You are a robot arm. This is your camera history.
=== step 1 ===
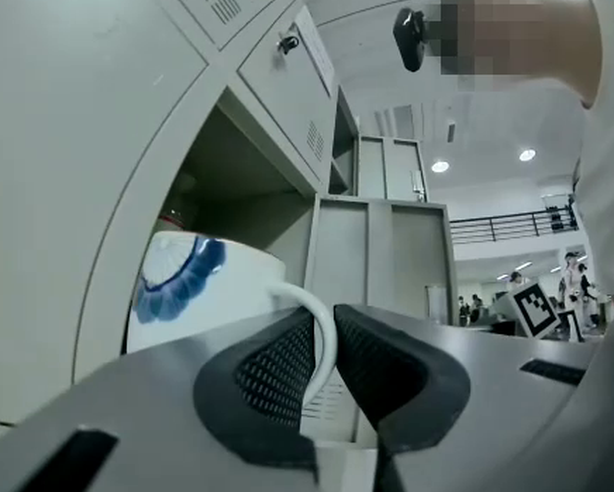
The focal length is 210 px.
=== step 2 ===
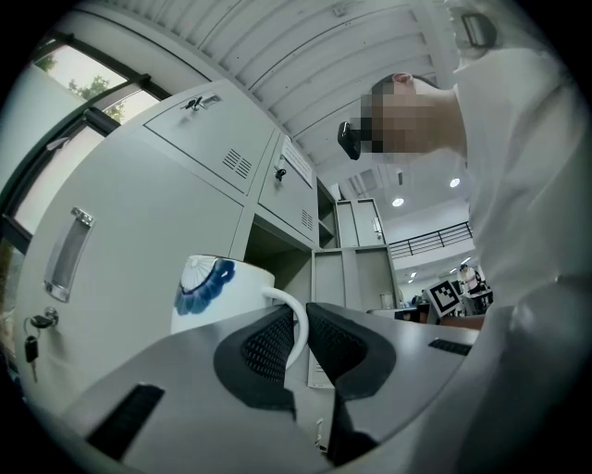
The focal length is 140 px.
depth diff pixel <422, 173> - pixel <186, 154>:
340.5 centimetres
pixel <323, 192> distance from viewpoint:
80.5 centimetres
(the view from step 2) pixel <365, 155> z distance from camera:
137.1 centimetres
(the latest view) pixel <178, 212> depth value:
17.5 centimetres
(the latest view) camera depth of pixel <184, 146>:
19.2 centimetres
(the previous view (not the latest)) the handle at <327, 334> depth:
10.5 centimetres
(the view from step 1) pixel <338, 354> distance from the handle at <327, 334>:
1.5 centimetres
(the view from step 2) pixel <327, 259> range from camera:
45.5 centimetres
